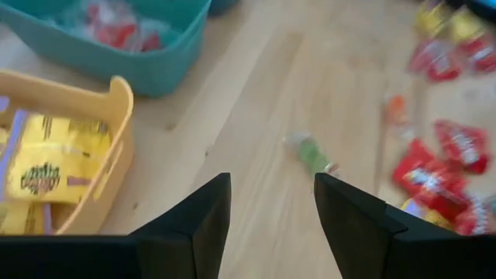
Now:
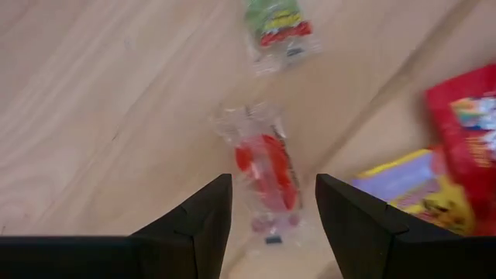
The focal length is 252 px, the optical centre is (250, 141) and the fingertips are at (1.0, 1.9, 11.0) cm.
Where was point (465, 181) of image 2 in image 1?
[434, 206]
